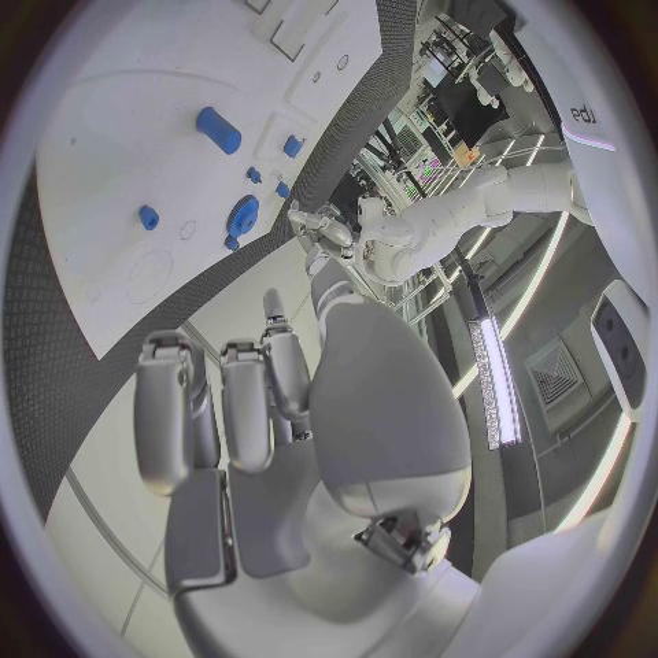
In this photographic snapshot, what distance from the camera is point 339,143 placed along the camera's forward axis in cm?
38.0

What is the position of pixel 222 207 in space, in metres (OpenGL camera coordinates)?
(-0.138, 0.134, -0.212)

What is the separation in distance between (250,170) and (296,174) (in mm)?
165

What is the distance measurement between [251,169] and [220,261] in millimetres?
163

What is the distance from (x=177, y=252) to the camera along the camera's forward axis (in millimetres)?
183

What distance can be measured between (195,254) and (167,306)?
8.5cm

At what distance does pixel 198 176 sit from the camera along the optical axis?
137mm

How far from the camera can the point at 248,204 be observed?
0.811 feet

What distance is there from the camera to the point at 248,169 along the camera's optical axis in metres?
0.201

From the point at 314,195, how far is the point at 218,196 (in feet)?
1.394

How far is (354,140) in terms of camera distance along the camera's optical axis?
1.432 feet

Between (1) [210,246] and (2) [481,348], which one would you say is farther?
(2) [481,348]

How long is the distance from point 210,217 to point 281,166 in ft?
0.473

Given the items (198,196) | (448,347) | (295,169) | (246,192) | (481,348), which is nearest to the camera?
(198,196)

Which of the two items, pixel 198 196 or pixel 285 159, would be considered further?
pixel 285 159

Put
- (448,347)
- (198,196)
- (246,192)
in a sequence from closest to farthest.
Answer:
(198,196) → (246,192) → (448,347)

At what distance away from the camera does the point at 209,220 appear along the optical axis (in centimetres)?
20.3

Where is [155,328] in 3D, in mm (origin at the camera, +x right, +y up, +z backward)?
(-266, 1, -223)

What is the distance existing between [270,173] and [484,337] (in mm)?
761

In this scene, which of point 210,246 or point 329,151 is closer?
point 210,246

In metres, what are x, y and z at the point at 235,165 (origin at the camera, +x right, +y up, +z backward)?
(-0.106, 0.158, -0.175)

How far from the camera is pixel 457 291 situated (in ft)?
8.702

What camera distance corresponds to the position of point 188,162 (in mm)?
115
